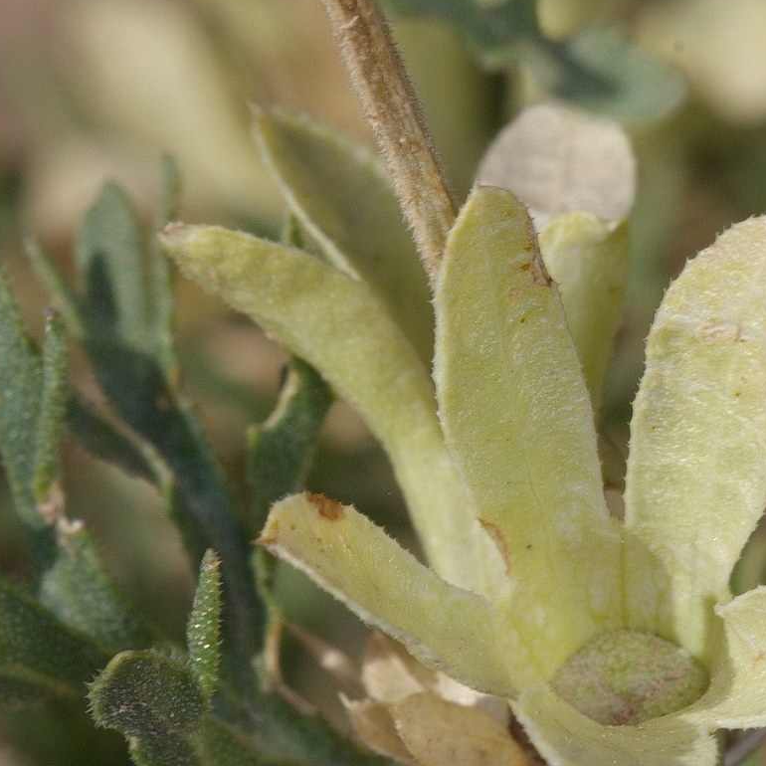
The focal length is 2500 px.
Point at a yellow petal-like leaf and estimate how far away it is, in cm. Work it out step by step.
Position in the image: (524, 427)
Edges: (475, 190), (575, 648)
Apparent size = sqrt((575 - 475)**2 + (648 - 190)**2) = 469 px
Actual size ~ 1.5 cm
Depth = focal length * actual size / apparent size = 2500 * 1.5 / 469 = 8.0 cm
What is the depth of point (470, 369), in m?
0.081
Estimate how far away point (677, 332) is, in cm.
8.3
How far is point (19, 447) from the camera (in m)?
0.093
